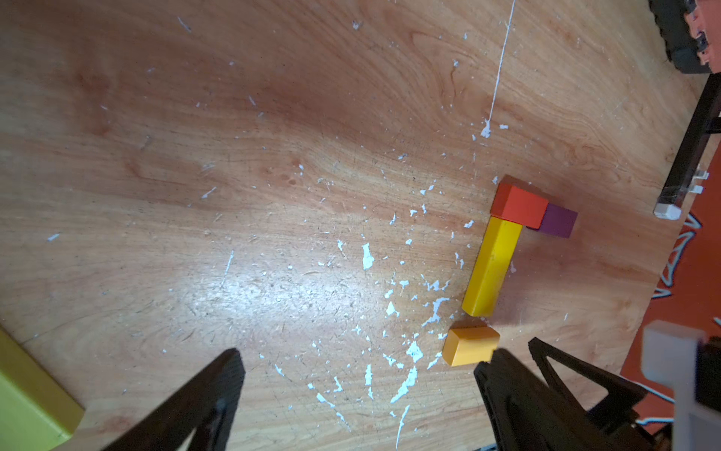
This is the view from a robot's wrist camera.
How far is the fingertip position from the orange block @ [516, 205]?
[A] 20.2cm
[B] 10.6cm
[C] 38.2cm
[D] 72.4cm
[A] 20.2cm
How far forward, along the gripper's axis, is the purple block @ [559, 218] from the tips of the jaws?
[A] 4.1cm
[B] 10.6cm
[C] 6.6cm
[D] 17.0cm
[D] 17.0cm
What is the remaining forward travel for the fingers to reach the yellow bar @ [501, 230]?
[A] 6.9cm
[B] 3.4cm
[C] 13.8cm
[C] 13.8cm
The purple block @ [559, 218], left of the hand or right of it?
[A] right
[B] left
[A] right
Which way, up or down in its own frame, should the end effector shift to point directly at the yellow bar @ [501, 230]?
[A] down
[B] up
[A] down
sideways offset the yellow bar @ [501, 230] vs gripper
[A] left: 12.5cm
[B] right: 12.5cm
[B] right: 12.5cm
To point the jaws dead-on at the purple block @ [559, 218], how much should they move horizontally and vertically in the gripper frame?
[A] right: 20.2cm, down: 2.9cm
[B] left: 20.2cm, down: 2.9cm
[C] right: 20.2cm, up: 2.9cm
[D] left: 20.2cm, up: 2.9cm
[A] right: 20.2cm, down: 2.9cm
